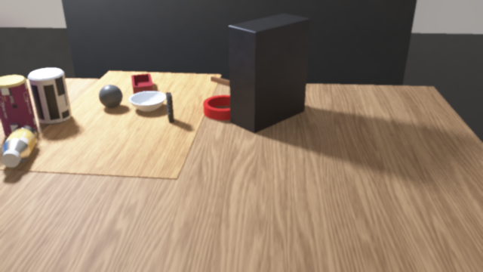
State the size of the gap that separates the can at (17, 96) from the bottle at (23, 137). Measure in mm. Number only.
35
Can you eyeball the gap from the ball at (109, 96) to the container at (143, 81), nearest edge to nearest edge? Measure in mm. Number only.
51
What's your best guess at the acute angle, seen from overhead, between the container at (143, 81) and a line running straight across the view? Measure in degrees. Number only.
75
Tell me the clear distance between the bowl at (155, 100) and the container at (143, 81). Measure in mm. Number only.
39
